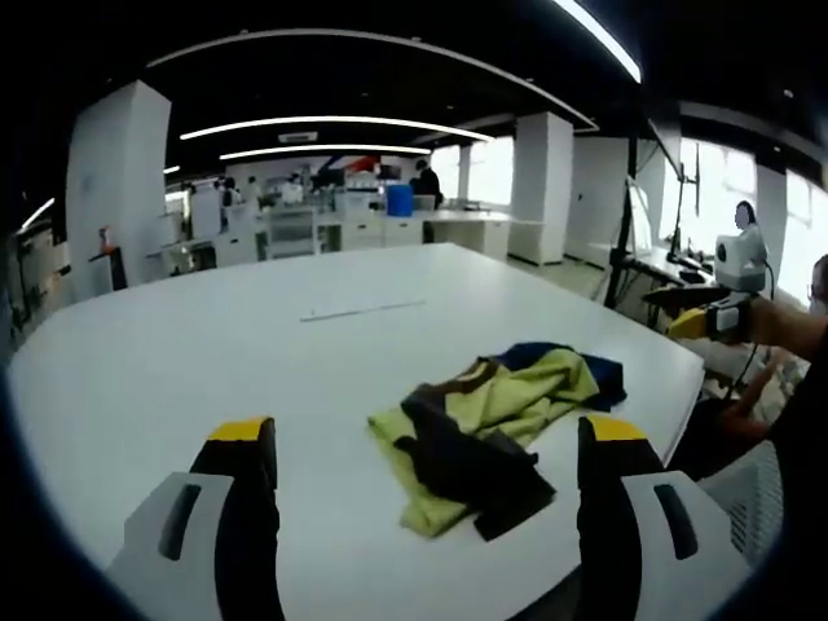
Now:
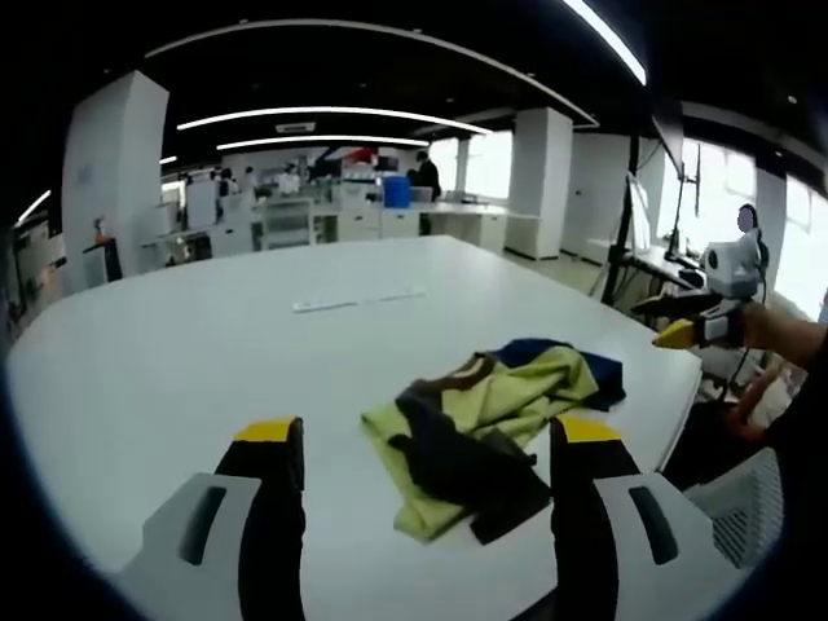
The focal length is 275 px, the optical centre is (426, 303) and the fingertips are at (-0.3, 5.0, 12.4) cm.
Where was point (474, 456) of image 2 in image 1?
[477, 455]
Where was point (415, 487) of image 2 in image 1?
[420, 486]
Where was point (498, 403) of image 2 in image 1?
[500, 404]
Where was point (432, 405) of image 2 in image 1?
[437, 408]
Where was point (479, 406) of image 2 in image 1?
[481, 408]
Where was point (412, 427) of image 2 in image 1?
[417, 429]
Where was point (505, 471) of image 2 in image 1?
[507, 470]
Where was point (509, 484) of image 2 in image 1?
[511, 482]
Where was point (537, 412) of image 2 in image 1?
[539, 413]
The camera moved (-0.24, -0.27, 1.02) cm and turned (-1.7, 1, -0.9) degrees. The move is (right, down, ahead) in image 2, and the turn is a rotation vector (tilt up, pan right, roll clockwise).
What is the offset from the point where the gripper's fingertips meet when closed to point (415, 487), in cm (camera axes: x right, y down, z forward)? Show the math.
In image 1: (420, 486)
Lens distortion: too large to triangulate
Estimated depth ≈ 20.9 cm
Right of the camera ≈ -0.9 cm
Down from the camera ≈ 16.7 cm
Offset = (right, down, depth) - fingertips = (-0.9, 16.7, 20.9) - (-0.3, 5.0, 12.4) = (-0.6, 11.7, 8.5) cm
Would the fingertips close on that exact spot? no
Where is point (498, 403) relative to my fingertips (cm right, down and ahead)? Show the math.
In image 1: (500, 404)
Lens distortion: small
Corrected for the turn = (500, 404) rotated by (1.7, -1, 0.9) degrees = (493, 396)
Disparity in y = 396 - 403 = -7 px, too small to triangulate
Estimated depth ≈ 29.8 cm
Right of the camera ≈ 8.5 cm
Down from the camera ≈ 11.6 cm
Offset = (right, down, depth) - fingertips = (8.5, 11.6, 29.8) - (-0.3, 5.0, 12.4) = (8.8, 6.6, 17.4) cm
Would the fingertips close on that exact spot? no
